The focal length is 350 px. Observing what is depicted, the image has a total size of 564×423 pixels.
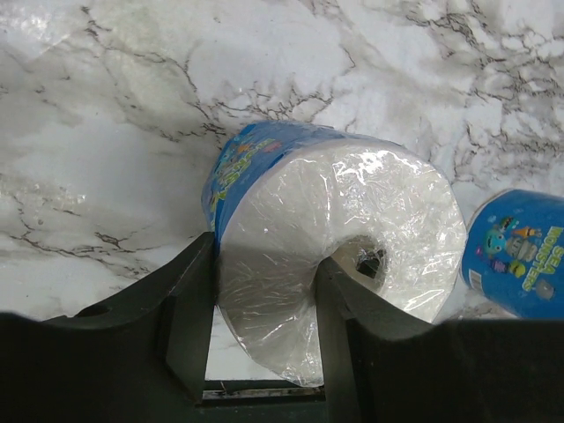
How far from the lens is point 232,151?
192 mm

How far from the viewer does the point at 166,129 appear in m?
0.201

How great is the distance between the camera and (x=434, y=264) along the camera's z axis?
14.8 centimetres

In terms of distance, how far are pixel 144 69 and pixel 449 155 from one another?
23.8cm

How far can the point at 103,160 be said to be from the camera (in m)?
0.194

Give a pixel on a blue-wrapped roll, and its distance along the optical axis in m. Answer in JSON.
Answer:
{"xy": [352, 229], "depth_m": 0.132}

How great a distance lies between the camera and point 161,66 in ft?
0.627

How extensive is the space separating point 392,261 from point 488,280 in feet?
0.682

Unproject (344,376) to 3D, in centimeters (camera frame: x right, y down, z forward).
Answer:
(1.3, 3.6, 7.6)

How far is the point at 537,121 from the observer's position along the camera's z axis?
31.1 cm

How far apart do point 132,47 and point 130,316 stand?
0.548 ft

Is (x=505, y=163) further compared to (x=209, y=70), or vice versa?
(x=505, y=163)

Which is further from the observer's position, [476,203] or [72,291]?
[476,203]

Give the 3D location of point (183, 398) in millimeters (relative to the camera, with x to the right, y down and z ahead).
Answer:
(-24, 44, 83)

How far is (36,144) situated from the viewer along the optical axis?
0.181m

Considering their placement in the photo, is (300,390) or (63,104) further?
(300,390)

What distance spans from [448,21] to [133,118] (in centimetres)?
22.9

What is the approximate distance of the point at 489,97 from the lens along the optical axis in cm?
28.3
